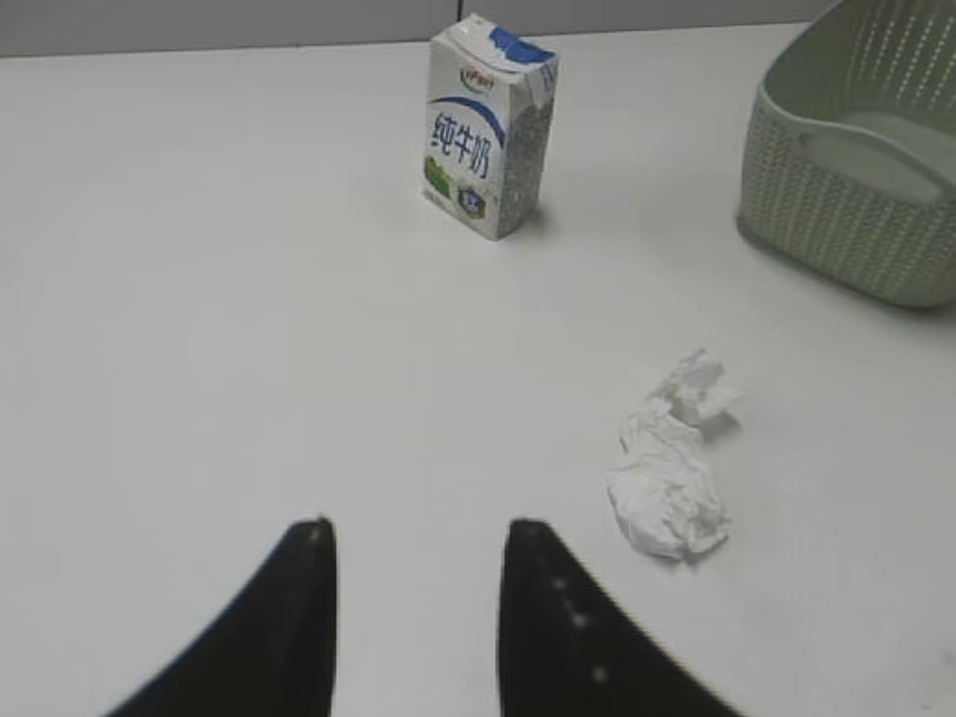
Input: Please estimate the fingertips' distance from the basket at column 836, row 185.
Output: 41.1 cm.
